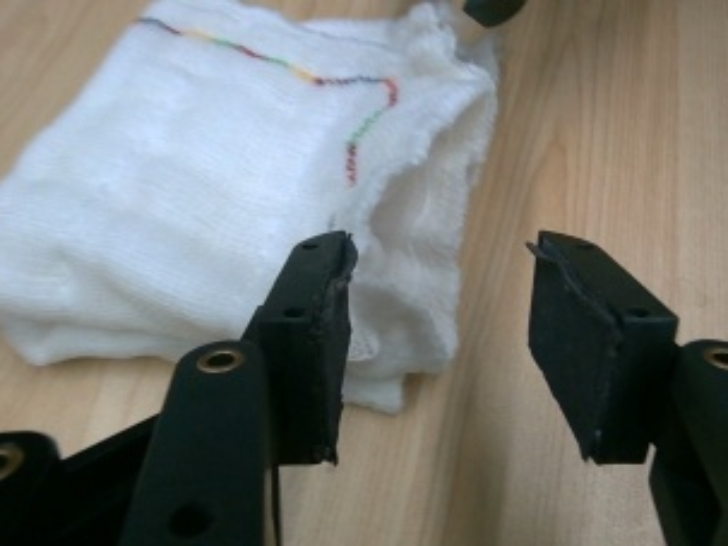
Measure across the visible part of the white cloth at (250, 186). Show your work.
True size ≈ 12.7 cm
Endpoints: (21, 156), (461, 215)
Size in the image = √((461 − 21)² + (215 − 156)²) = 444 px
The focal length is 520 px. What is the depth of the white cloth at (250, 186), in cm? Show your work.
Distance from the camera = focal length × true size ÷ size in the image = 520 × 12.7 ÷ 444 = 14.9 cm
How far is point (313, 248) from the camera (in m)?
0.096
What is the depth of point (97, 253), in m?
0.128
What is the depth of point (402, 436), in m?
0.137
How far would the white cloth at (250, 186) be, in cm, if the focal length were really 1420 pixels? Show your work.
Distance from the camera = focal length × true size ÷ size in the image = 1420 × 12.7 ÷ 444 = 40.6 cm
